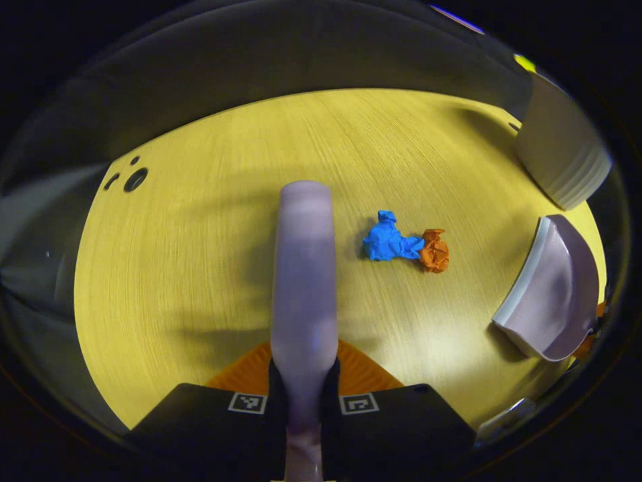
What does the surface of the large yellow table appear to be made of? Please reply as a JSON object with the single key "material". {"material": "wood or wood-grain laminate"}
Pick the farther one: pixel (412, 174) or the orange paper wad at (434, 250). Pixel (412, 174).
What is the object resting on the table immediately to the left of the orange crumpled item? A crumpled blue wad, apparently paper
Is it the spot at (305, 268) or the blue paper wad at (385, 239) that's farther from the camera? The blue paper wad.
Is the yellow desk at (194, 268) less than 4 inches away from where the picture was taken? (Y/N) N.
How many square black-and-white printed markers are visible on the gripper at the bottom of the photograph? Two such markers are visible on the gripper.
